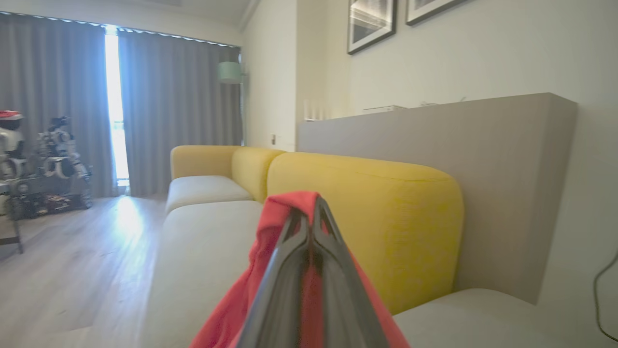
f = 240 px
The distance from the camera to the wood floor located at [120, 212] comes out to 2.34 m.
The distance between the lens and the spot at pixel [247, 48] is 3.06 m.
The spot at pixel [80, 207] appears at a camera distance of 2.37 m.
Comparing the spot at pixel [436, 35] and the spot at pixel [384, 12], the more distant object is the spot at pixel [384, 12].
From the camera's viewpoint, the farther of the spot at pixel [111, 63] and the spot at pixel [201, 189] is the spot at pixel [111, 63].
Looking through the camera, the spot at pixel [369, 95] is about 1.53 m away.
